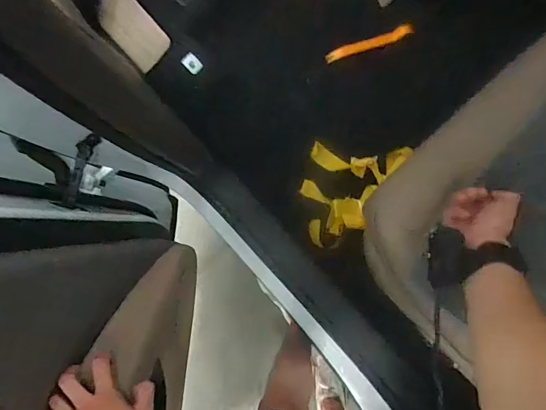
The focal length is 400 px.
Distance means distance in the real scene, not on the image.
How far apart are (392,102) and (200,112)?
0.461 m

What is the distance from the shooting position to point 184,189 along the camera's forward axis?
0.908 metres

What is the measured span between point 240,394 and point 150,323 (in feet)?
2.657

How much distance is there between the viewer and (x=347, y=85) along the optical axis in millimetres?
953

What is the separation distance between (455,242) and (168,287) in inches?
18.32

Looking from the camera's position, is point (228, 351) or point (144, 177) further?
point (228, 351)

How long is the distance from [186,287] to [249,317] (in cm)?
56.2

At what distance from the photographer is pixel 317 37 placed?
0.941 m

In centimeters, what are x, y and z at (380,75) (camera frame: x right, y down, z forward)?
(25.4, -30.6, 93.9)

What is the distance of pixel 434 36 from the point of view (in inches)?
35.81

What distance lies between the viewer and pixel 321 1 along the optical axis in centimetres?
92.4

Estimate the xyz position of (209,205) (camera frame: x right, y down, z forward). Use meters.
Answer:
(-0.148, 0.002, 0.936)

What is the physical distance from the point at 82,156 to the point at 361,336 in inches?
26.33

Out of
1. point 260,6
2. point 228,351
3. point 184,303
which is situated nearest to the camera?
point 184,303

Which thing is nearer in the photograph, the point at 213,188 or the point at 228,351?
the point at 213,188

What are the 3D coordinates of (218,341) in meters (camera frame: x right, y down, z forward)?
(-0.184, 0.464, 1.353)

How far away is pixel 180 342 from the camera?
79.5cm

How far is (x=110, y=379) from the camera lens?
561 mm

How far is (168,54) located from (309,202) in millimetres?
500

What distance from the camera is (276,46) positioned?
36.49 inches

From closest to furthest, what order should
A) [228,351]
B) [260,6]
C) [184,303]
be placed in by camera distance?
[184,303], [260,6], [228,351]

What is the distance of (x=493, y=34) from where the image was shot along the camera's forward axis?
86.1cm
